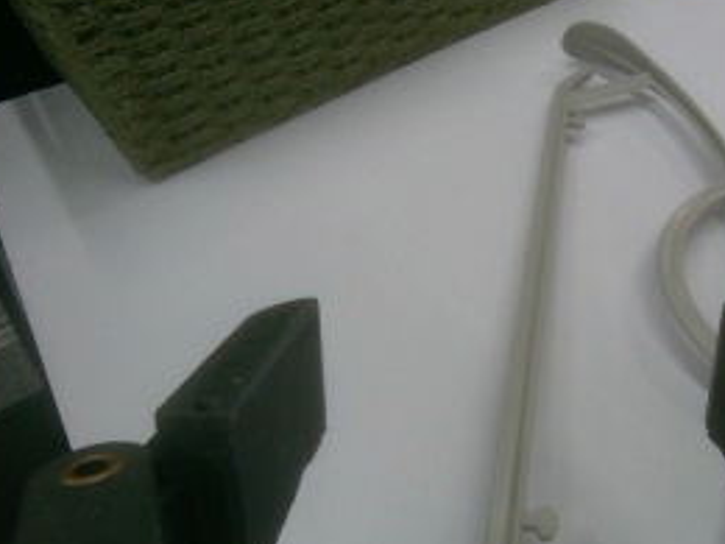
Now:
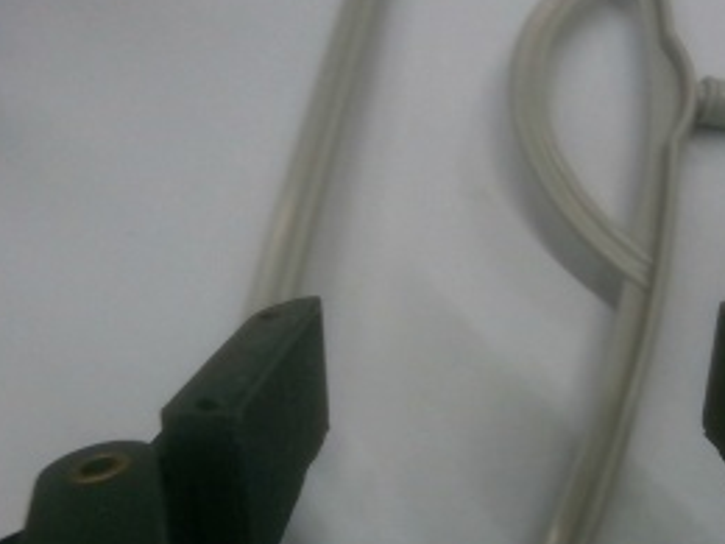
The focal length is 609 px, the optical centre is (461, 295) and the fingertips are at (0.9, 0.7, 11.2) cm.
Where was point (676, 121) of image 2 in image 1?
out of view
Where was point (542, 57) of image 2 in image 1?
[677, 252]
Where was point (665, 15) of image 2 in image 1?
out of view
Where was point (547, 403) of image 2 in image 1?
[714, 489]
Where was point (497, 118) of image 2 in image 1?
[647, 292]
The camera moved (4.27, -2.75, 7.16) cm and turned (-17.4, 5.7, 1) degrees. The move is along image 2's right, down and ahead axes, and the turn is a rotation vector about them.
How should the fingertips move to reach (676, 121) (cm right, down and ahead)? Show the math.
Match in image 1: out of view, so can't triangulate
Estimated depth ≈ 16.9 cm
Right of the camera = (x - centre x) * depth / focal length = (676 - 461) * 16.9 / 609 = 6.0 cm
Down from the camera = (y - centre y) * depth / focal length = (121 - 295) * 16.9 / 609 = -4.8 cm
Offset = (right, down, depth) - fingertips = (6.0, -4.8, 16.9) - (0.9, 0.7, 11.2) = (5.1, -5.5, 5.7) cm
If I closed now, would that point be between the fingertips? no
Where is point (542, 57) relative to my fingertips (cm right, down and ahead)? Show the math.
Match in image 1: (677, 252)
Lens distortion: small
Corrected for the turn = (677, 252) rotated by (17.4, -5.7, -1) degrees = (621, 57)
Shift in x = 621 - 542 = 79 px
Pixels from centre = 621 - 461 = 160 px
Depth = (focal length * move right - pixels from centre * move ahead) / shift = (609 * 4.27 - 160 * 7.16) / 79 = (2600.43 - 1145.6) / 79 = 1454.83 / 79 = 18.4 cm
Right of the camera = (x - centre x) * depth / focal length = (542 - 461) * 18.4 / 609 = 2.4 cm
Down from the camera = (y - centre y) * depth / focal length = (57 - 295) * 18.4 / 609 = -7.2 cm
Offset = (right, down, depth) - fingertips = (2.4, -7.2, 18.4) - (0.9, 0.7, 11.2) = (1.5, -7.9, 7.2) cm
If I closed now, would that point be between the fingertips? no
